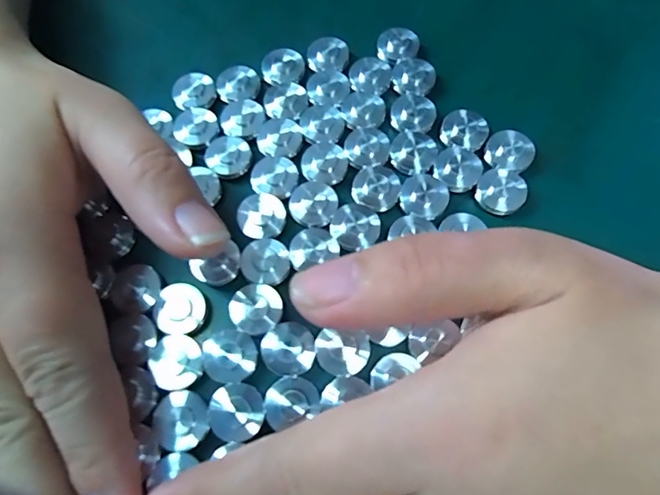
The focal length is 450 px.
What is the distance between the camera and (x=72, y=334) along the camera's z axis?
102 millimetres

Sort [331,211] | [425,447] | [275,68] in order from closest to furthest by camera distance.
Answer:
[425,447]
[331,211]
[275,68]

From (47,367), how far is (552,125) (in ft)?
0.549

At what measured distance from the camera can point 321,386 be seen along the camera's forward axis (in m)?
0.125

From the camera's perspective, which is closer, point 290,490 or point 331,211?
point 290,490

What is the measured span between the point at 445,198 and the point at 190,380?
3.71 inches

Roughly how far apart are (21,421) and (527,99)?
7.06 inches

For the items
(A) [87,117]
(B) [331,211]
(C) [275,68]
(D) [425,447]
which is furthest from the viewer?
(C) [275,68]

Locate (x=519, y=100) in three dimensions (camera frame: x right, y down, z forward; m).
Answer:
(0.067, -0.052, 0.164)

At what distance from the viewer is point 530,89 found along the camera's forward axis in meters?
0.167

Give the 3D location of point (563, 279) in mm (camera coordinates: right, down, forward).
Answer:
(48, 7, 95)

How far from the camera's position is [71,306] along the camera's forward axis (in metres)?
0.102

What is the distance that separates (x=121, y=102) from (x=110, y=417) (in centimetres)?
8.1

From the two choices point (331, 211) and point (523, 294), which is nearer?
point (523, 294)

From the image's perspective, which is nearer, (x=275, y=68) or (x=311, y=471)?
(x=311, y=471)

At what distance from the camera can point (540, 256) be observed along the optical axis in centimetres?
9.8

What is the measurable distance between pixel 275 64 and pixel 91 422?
5.03 inches

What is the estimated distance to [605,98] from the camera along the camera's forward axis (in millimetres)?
166

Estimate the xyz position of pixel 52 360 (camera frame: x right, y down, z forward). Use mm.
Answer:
(-62, 25, 99)

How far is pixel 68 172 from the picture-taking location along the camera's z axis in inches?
4.45

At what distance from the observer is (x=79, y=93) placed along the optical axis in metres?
0.118

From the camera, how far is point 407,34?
0.165 m

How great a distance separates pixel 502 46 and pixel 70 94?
15.1cm
